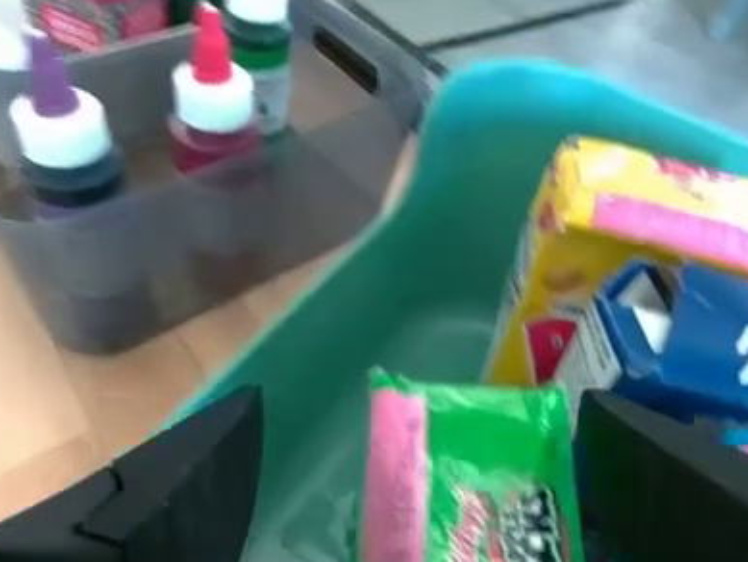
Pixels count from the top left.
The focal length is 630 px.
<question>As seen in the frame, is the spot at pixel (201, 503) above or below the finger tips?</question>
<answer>In the frame, the spot at pixel (201, 503) is below the finger tips.</answer>
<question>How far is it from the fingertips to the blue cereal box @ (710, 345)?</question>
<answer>I'd put it at 6.3 cm.</answer>
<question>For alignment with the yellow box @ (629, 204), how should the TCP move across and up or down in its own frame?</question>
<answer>It's 5.8 cm right and 2.4 cm up.</answer>
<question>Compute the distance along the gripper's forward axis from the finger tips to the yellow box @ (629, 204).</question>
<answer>I'd say 6.8 cm.</answer>
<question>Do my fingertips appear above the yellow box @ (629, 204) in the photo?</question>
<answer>No.</answer>
